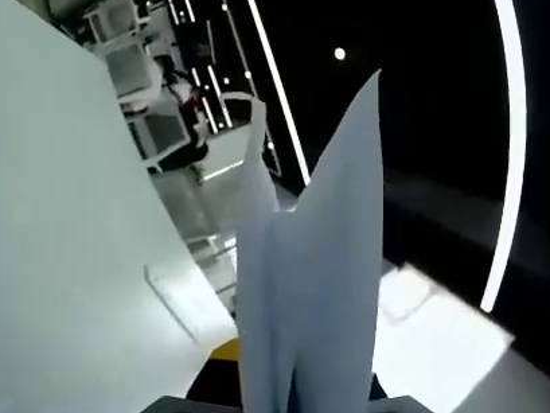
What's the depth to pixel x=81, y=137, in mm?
356

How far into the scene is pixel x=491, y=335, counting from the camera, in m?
1.946

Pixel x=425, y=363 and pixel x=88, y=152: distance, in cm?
287.3

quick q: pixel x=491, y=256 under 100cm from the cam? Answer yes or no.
no

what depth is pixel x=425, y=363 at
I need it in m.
2.083

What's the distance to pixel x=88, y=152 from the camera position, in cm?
37.0

